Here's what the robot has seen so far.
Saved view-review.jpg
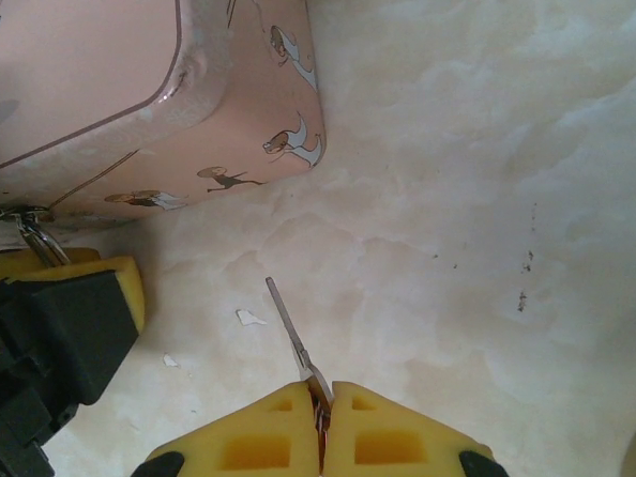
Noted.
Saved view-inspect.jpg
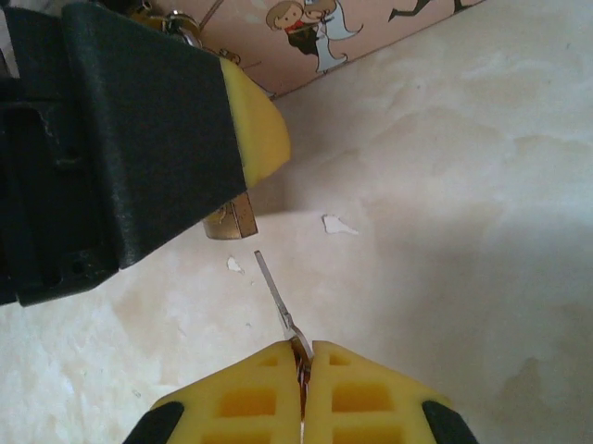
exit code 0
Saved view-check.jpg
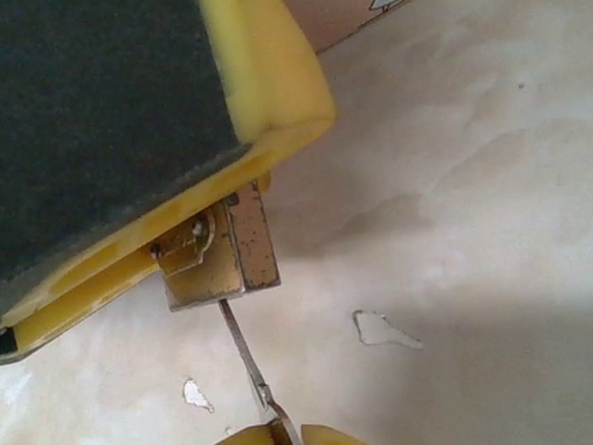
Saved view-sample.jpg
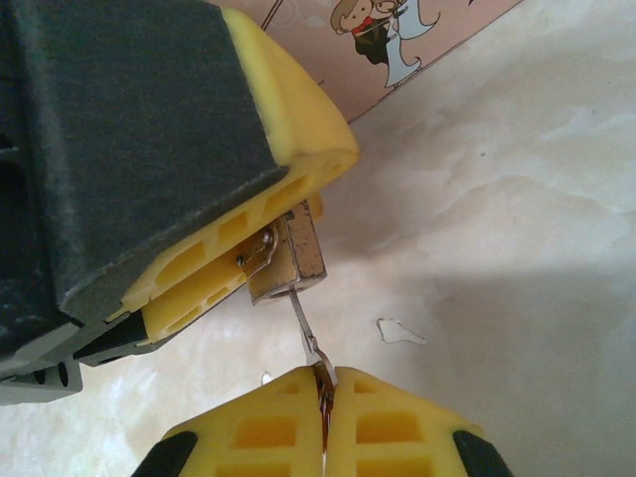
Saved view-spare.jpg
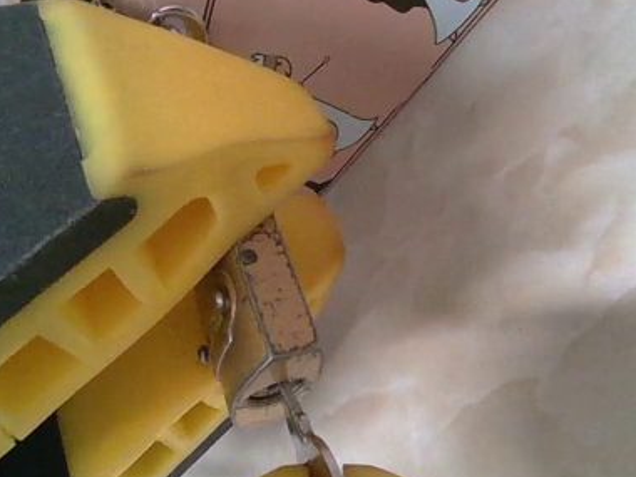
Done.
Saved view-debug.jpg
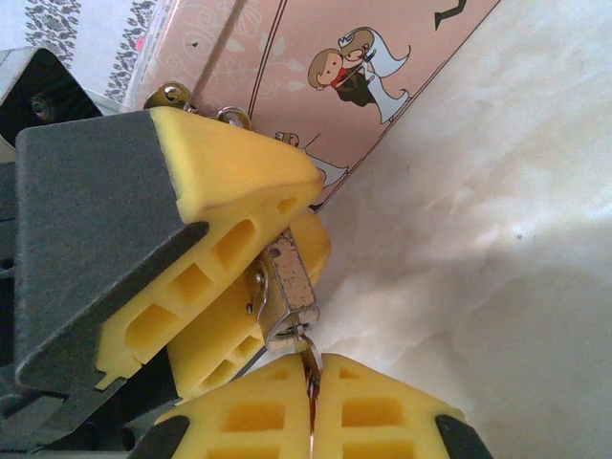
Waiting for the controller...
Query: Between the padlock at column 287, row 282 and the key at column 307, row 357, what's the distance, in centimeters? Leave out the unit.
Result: 1.8
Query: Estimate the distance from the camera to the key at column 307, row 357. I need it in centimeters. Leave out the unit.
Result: 8.8
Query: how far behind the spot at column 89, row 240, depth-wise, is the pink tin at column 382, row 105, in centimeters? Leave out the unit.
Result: 7.1
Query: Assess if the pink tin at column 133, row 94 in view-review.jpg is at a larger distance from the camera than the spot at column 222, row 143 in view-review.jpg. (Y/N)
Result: N
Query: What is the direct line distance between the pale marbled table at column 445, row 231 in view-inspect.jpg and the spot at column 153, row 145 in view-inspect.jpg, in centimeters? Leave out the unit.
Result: 8.9
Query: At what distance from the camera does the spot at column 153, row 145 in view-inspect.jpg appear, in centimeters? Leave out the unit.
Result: 8.5
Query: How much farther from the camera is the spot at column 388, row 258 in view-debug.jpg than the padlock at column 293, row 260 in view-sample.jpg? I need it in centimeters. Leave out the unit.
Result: 3.9
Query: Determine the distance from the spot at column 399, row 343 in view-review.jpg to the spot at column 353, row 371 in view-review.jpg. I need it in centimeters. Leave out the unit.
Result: 2.2
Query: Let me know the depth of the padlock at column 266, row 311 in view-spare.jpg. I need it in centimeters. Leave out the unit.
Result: 9.0
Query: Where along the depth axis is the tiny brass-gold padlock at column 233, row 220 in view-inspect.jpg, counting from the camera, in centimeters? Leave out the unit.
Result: 12.7
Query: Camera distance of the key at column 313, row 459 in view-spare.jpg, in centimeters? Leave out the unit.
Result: 8.9
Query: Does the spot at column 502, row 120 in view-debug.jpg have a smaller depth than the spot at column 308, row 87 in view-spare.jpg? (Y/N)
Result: Y
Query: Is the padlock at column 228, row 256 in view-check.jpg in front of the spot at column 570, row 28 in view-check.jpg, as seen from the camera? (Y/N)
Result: Y
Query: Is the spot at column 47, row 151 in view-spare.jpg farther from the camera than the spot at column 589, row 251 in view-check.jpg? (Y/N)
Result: N
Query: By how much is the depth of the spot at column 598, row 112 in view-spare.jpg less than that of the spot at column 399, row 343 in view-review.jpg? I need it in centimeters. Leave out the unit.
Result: 5.0
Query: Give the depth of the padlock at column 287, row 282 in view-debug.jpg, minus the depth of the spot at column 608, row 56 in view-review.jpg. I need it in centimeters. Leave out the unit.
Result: -5.2
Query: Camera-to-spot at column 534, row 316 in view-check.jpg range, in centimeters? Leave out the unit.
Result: 9.9
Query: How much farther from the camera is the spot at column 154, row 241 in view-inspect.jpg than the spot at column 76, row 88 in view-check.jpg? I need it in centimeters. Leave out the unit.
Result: 3.0
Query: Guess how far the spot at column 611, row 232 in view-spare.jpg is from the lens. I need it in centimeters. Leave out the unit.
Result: 10.2
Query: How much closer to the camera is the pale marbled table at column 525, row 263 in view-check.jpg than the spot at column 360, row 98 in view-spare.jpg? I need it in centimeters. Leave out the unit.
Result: 4.7
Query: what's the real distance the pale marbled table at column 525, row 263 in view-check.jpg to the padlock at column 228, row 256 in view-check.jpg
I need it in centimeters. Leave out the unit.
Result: 5.6
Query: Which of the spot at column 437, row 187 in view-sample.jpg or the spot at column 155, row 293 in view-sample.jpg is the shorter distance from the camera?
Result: spot at column 155, row 293 in view-sample.jpg
